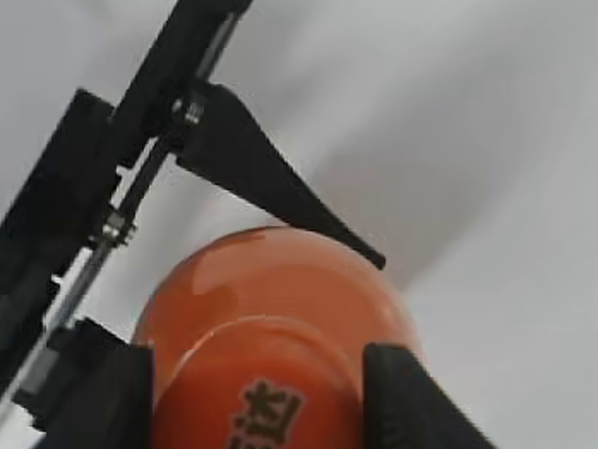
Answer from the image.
(1) What is the distance between the camera and pixel 125,413, in millimetres? Roughly is fine. Tell me briefly.
Solution: Somewhere near 96 mm.
(2) Would pixel 203,189 be more than 100 mm from the camera in this shot? Write 1 for yes and 0 for no.
Solution: 1
(3) Given pixel 12,14 and pixel 131,360, return the one closer to the camera. Tell me briefly.
Solution: The nearer one is pixel 131,360.
(4) For pixel 448,377 and pixel 96,132, whose distance to the camera is larger? Tell me briefly.
Solution: Pixel 448,377.
(5) What is the depth value of pixel 237,4, in millimetres? Roughly is fine. Tell me briefly.
Solution: Approximately 239 mm.
(6) Find the distance between pixel 237,4 and pixel 203,189. Use millimetres. Roughly is fine. Tell me briefly.
Solution: 121 mm
